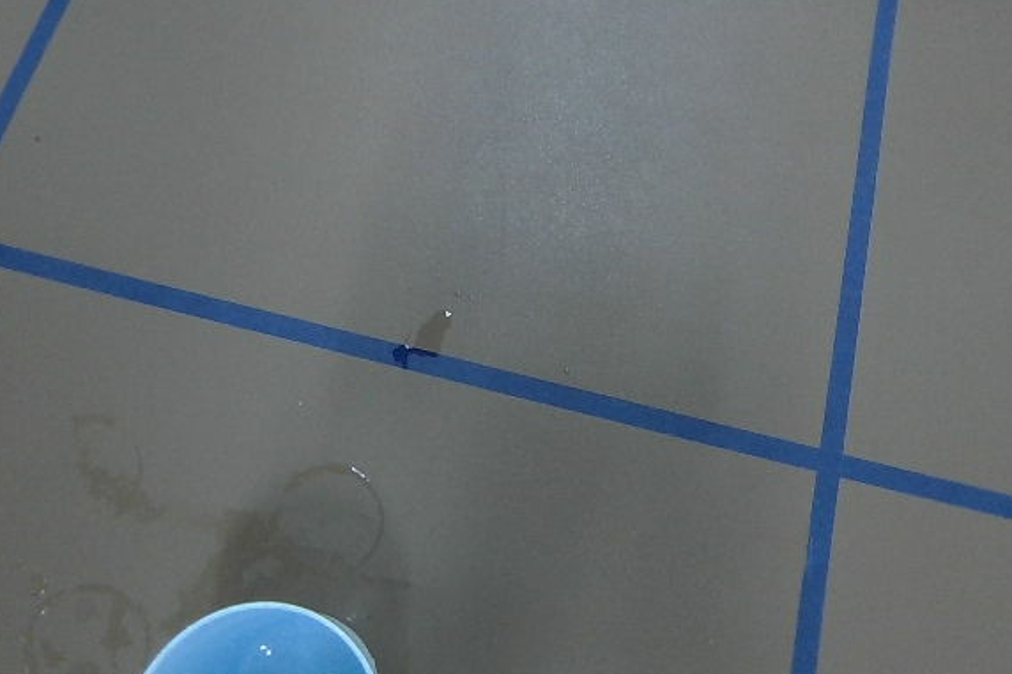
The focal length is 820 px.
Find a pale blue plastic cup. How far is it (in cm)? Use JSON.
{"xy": [255, 657], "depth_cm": 30.8}
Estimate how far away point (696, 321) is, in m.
0.361
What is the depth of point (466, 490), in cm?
33.6
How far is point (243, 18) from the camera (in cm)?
39.3
